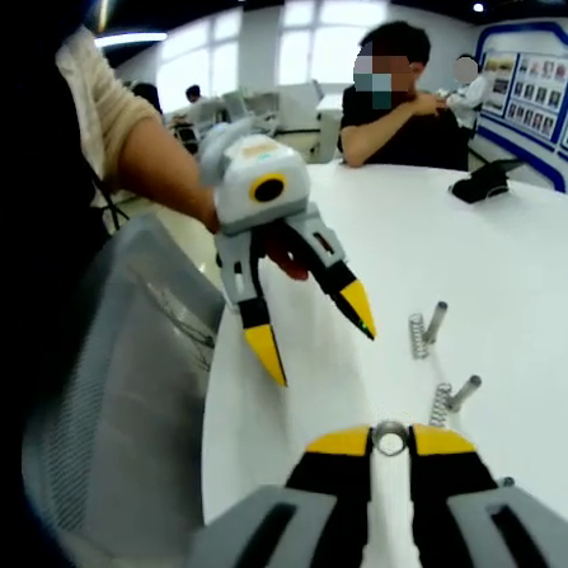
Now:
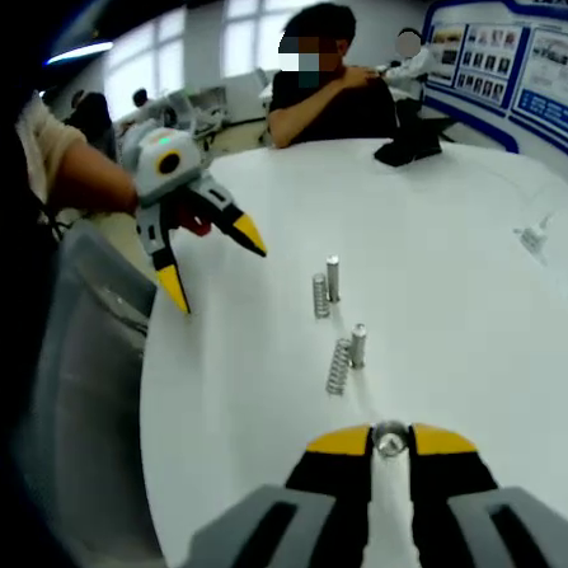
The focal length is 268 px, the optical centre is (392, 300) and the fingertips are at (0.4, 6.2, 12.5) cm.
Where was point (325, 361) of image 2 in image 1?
[422, 400]
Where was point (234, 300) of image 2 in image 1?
[318, 346]
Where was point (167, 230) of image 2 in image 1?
[256, 267]
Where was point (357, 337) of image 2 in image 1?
[471, 388]
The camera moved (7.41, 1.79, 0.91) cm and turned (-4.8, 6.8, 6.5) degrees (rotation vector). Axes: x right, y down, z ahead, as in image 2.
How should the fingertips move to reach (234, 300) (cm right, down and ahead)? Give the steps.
In image 1: (318, 346)
Lens distortion: too large to triangulate
Estimated depth ~ 27.1 cm
Right of the camera ~ -18.2 cm
Down from the camera ~ 0.0 cm
Offset = (right, down, depth) - fingertips = (-18.2, 0.0, 27.1) - (0.4, 6.2, 12.5) = (-18.6, -6.2, 14.6) cm
Between the fingers? no
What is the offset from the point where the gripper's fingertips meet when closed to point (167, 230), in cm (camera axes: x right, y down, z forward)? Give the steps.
In image 1: (256, 267)
Lens distortion: too large to triangulate
Estimated depth ~ 18.7 cm
Right of the camera ~ -22.1 cm
Down from the camera ~ -6.9 cm
Offset = (right, down, depth) - fingertips = (-22.1, -6.9, 18.7) - (0.4, 6.2, 12.5) = (-22.5, -13.1, 6.2) cm
Between the fingers? no
